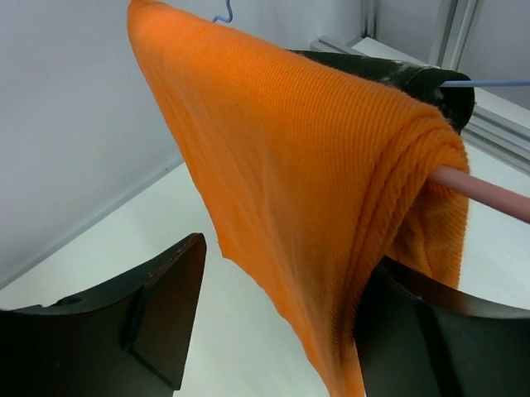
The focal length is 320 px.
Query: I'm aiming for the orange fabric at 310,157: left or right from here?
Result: right
